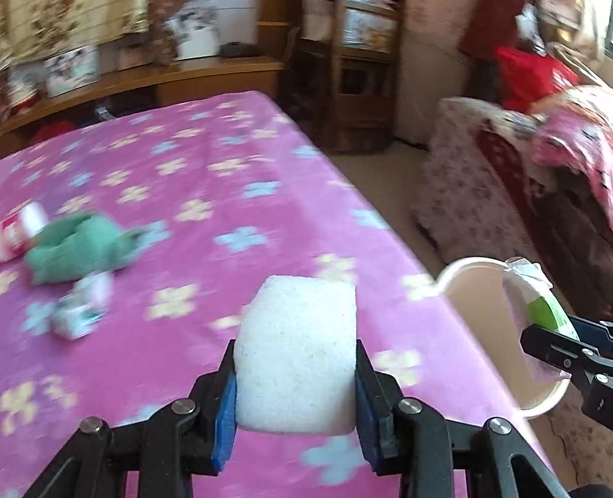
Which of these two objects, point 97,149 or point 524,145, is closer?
point 97,149

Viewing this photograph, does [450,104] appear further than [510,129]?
Yes

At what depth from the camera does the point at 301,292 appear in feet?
0.373

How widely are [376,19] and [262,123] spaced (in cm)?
106.2

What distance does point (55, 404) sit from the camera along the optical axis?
0.151 meters

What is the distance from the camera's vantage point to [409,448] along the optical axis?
0.192 ft

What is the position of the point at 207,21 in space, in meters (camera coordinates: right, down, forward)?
(-0.463, -1.131, 1.164)

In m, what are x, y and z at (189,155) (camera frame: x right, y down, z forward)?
(-0.167, -0.138, 0.413)

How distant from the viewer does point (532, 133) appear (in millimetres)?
565

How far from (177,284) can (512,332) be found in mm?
544

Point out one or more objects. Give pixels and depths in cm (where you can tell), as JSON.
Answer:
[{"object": "white sponge block", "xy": [298, 352], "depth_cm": 9.9}, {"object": "pink flowered tablecloth", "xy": [142, 206], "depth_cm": 32.2}, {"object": "bin", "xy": [480, 307], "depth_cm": 49.4}, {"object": "crumpled wrapper", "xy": [84, 307], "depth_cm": 19.0}, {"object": "white Caltrate bottle", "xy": [10, 236]}, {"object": "green towel", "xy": [81, 251], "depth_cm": 21.4}]

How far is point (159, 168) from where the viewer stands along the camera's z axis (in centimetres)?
38.4

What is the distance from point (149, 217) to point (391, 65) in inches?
54.97

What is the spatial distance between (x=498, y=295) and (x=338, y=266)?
0.362 m

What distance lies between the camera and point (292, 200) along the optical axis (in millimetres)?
351

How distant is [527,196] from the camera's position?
22.72 inches

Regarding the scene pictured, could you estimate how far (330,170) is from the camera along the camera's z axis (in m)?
0.415

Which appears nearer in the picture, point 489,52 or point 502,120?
point 502,120
